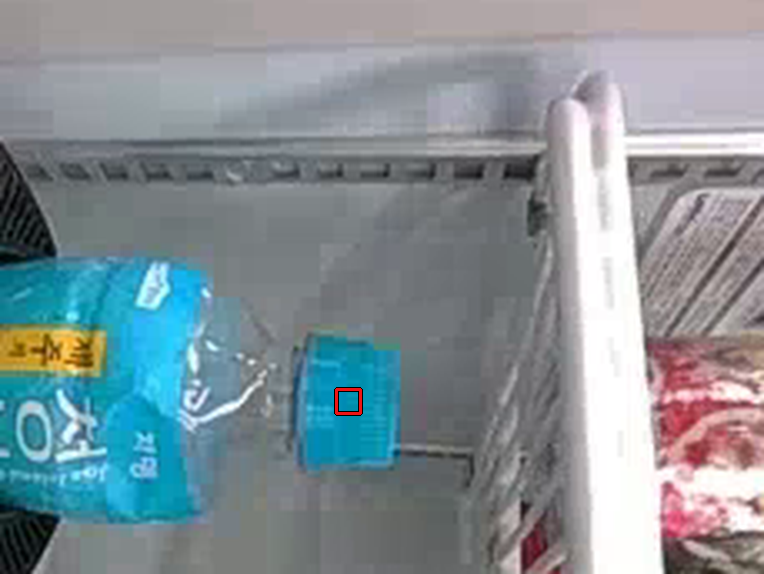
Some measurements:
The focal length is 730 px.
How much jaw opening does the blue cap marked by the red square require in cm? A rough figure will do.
I'd say 3 centimetres.
